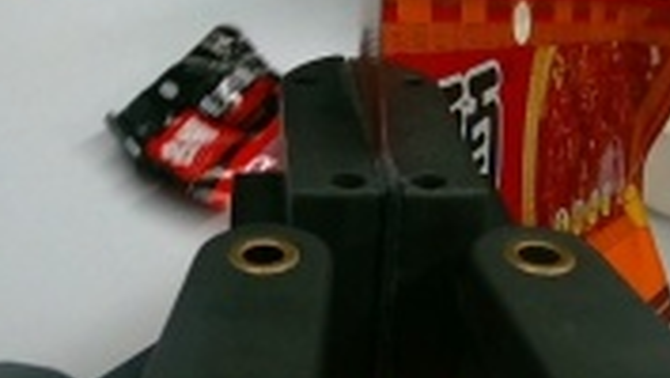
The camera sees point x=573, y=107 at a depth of 17.6cm.
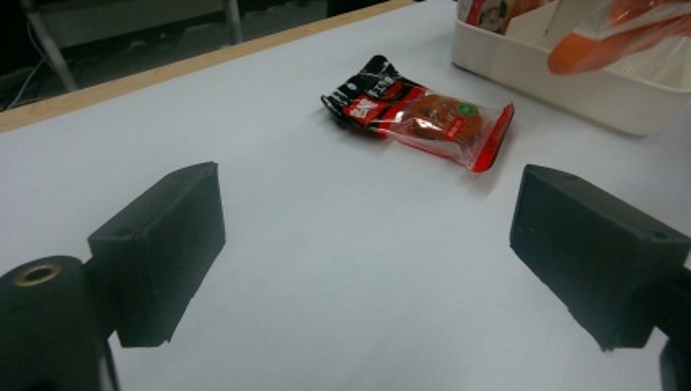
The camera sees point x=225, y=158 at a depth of 27.4cm.
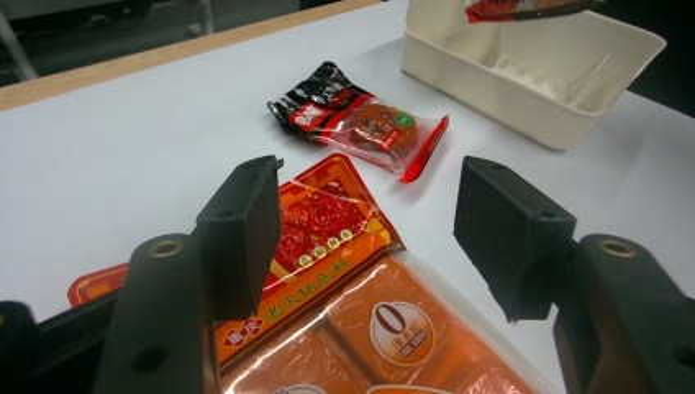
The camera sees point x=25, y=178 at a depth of 25.8cm.
